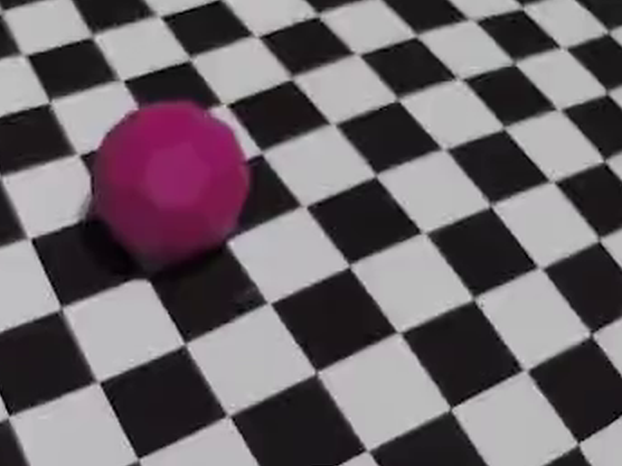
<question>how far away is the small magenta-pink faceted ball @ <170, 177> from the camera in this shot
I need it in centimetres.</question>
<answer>It's roughly 19.7 centimeters from the lens.</answer>
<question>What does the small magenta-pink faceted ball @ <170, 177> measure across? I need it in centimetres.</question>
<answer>roughly 3.2 centimeters</answer>
